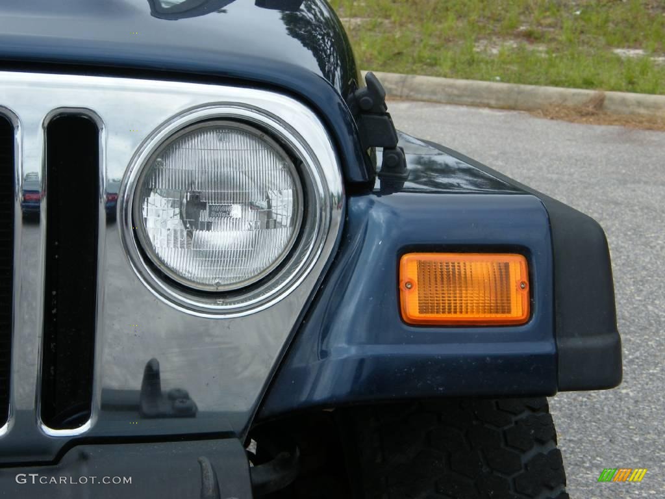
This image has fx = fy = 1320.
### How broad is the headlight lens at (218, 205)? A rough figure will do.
0.2 meters

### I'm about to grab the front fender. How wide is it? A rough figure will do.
0.3 meters

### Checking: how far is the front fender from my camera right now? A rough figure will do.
1.4 meters

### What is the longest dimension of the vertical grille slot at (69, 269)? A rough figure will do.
0.3 meters

